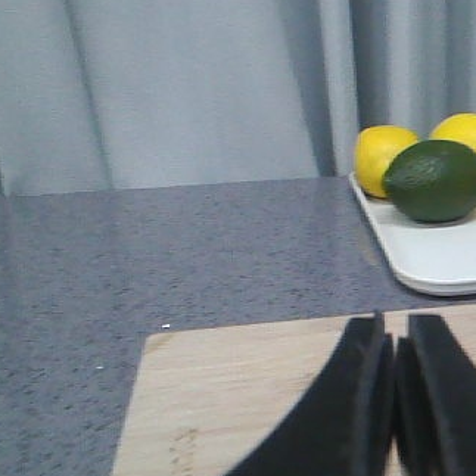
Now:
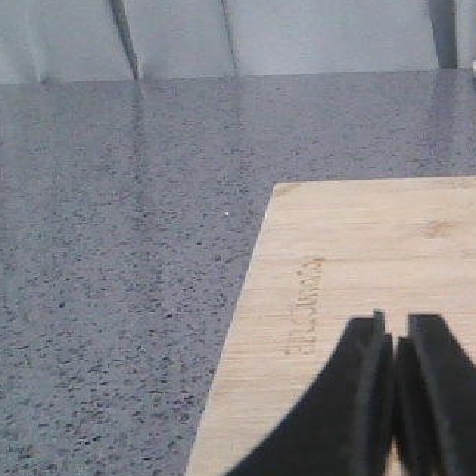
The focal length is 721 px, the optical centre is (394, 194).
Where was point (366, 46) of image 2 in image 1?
[245, 157]
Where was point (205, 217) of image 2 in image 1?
[75, 373]
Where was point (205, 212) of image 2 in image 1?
[75, 368]
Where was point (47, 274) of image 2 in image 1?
out of view
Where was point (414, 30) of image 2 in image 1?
[293, 141]
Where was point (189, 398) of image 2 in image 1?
out of view
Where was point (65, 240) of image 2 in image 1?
out of view
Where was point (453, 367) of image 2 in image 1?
on the gripper
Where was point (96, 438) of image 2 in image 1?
out of view
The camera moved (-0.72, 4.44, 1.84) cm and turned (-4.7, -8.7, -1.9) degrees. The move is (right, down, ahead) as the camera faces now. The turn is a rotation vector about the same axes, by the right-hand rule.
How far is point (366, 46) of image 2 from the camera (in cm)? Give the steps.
Match in image 1: (245, 157)
Lens distortion: small
Corrected for the turn = (245, 157) rotated by (4.7, 8.7, 1.9) degrees = (358, 95)
Parallax in y = 95 - 46 = 49 px
Pixels from centre = 95 - 194 = -99 px
Depth = (focal length × move down - pixels from centre × move ahead) / parallax = (721 × 4.44 - (-99) × 1.84) / 49 = (3201.24 - (-182.16)) / 49 = 3383.4 / 49 = 69.0 cm
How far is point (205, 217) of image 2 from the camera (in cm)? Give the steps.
Match in image 1: (75, 373)
Lens distortion: small
Corrected for the turn = (75, 373) rotated by (4.7, 8.7, 1.9) degrees = (198, 295)
Parallax in y = 295 - 217 = 78 px
Pixels from centre = 295 - 194 = 101 px
Depth = (focal length × move down - pixels from centre × move ahead) / parallax = (721 × 4.44 - 101 × 1.84) / 78 = (3201.24 - 185.84) / 78 = 3015.4 / 78 = 38.7 cm
